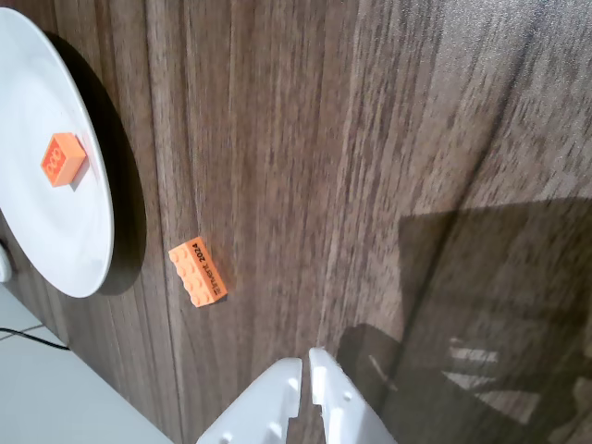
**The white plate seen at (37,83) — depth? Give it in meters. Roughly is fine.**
0.21 meters or so.

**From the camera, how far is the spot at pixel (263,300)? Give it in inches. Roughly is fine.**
Roughly 6 inches from the viewpoint.

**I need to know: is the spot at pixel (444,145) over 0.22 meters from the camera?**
no

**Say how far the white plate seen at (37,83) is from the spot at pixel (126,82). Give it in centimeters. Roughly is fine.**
I get 9 centimeters.

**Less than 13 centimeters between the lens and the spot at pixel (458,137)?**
yes

